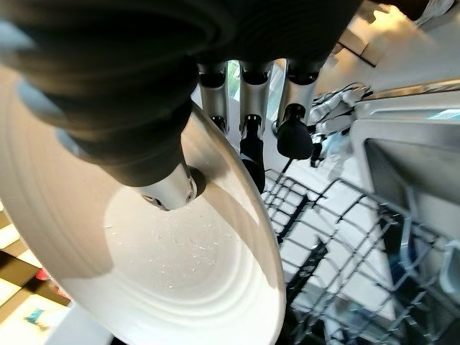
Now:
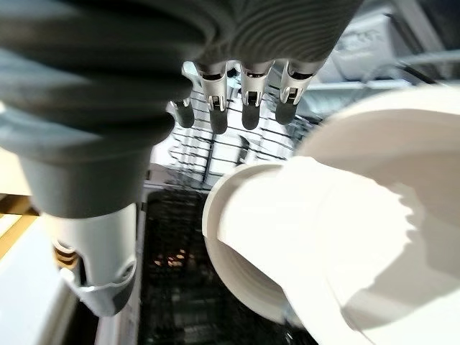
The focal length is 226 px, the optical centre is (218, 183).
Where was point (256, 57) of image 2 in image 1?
on the gripper
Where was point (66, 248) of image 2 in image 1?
moved
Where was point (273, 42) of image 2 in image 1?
on the gripper
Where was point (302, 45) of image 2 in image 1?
on the gripper
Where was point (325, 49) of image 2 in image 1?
on the gripper
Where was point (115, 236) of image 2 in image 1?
moved
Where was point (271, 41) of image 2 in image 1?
on the gripper
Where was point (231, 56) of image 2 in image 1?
on the gripper
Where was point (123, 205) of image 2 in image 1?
on the gripper
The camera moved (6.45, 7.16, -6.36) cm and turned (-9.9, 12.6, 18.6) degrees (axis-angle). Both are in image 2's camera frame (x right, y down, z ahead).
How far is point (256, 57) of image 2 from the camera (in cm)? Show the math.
Same point in image 1: it moves with the camera, so can't triangulate
Depth by eye ~ 7.9 cm
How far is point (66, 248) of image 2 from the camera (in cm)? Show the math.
Same point in image 1: it moved, so can't triangulate
Depth by eye ~ 6.6 cm
